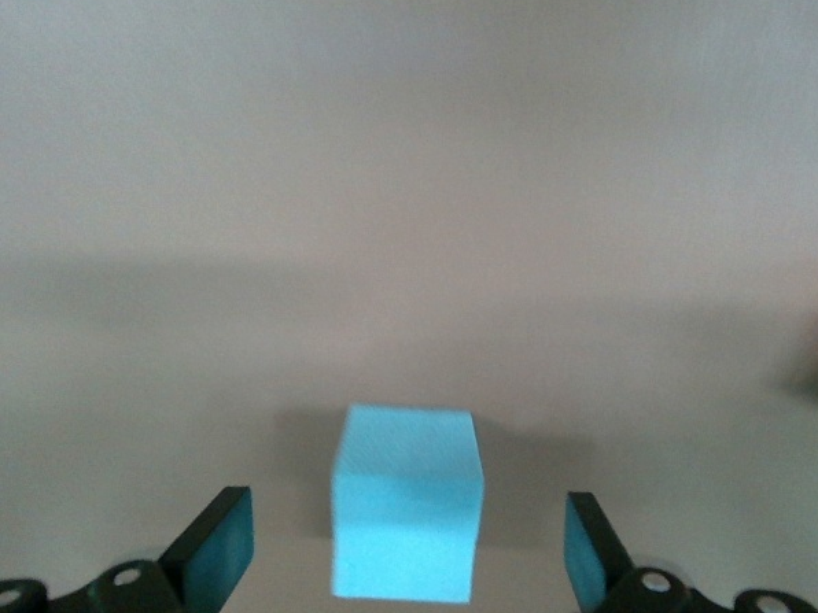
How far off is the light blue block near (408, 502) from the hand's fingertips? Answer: Something like 4.2 centimeters.
